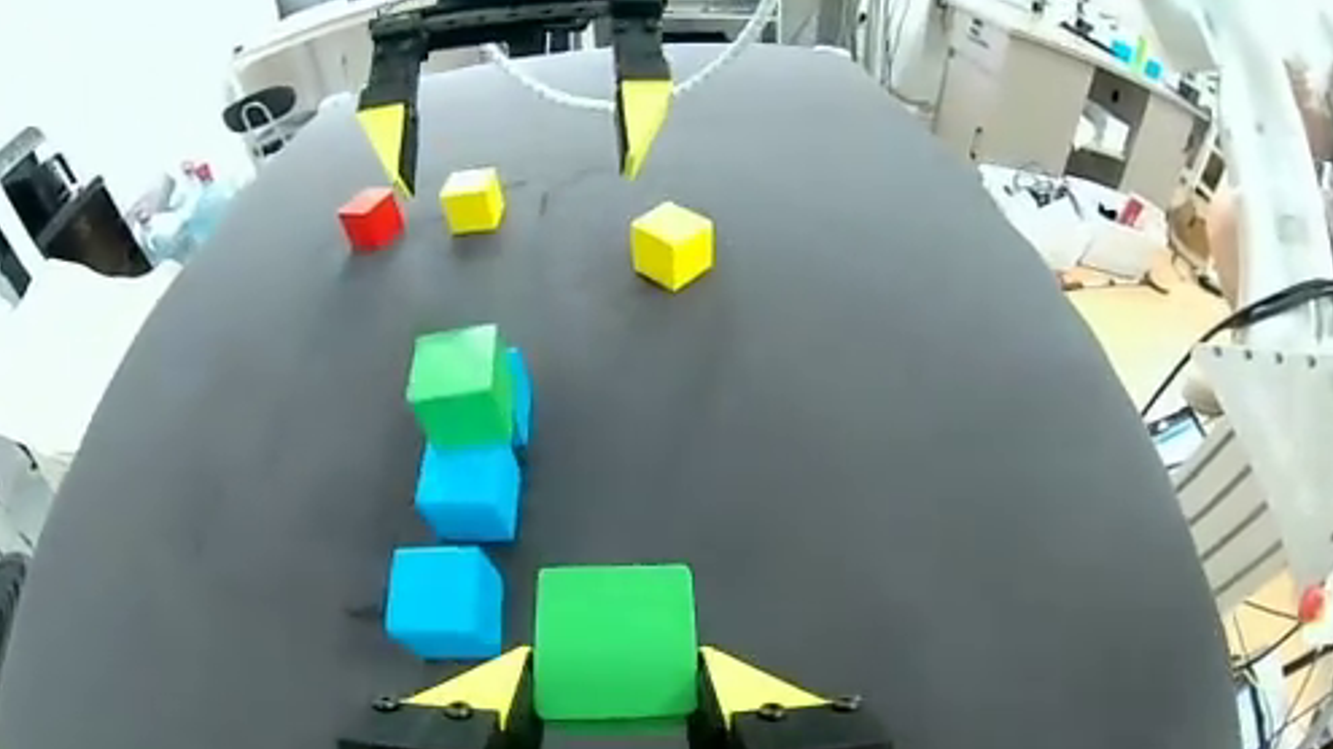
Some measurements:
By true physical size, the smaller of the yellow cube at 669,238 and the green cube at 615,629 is the green cube.
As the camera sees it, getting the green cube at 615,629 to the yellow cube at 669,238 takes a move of 2.7 centimeters to the right, 13.6 centimeters up and 16.3 centimeters forward.
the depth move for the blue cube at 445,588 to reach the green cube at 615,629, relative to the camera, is closer
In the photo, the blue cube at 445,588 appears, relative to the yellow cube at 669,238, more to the left.
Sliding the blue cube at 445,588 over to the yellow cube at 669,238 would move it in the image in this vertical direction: up.
